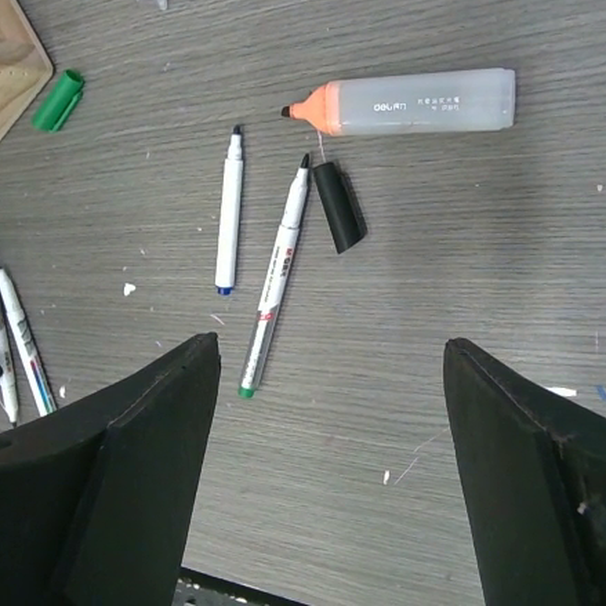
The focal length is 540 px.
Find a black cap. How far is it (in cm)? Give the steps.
Position in the image: (341, 207)
Edges: (324, 163), (351, 244)
Span in pixels = √((351 - 324)² + (244 - 163)²) = 85 px
Physical span ≈ 3.9 cm
Depth = focal length · physical span / span in pixels = 540 · 3.9 / 85 = 24.8 cm
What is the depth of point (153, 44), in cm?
28.2
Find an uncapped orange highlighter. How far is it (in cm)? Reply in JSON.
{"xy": [414, 101], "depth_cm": 22.1}
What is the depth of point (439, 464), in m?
0.267
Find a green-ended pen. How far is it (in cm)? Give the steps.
Position in the image: (274, 282)
Edges: (246, 396), (309, 156)
Span in pixels = √((309 - 246)² + (396 - 156)²) = 248 px
Physical span ≈ 13.2 cm
Depth = focal length · physical span / span in pixels = 540 · 13.2 / 248 = 28.7 cm
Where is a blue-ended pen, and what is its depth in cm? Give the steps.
Position in the image: (228, 213)
Edges: (223, 294), (237, 125)
Span in pixels = √((237 - 223)² + (294 - 125)²) = 170 px
Physical span ≈ 8.7 cm
Depth = focal length · physical span / span in pixels = 540 · 8.7 / 170 = 27.6 cm
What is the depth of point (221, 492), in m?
0.331
